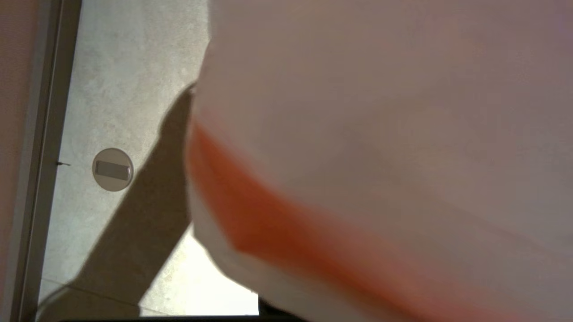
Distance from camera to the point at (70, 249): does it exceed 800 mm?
no
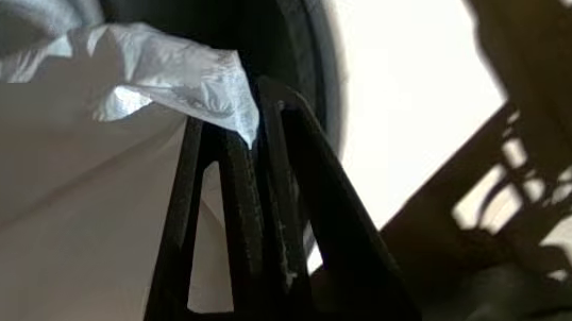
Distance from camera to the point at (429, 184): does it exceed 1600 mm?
no
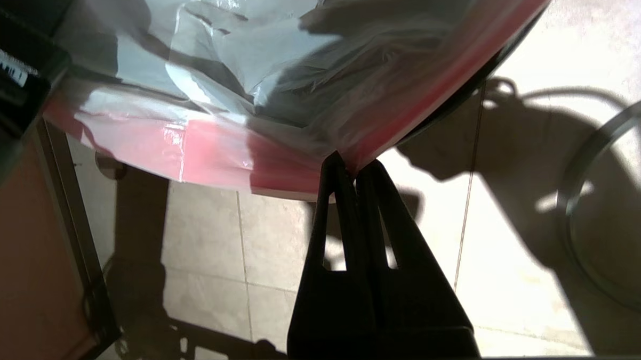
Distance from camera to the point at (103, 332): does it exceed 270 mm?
yes
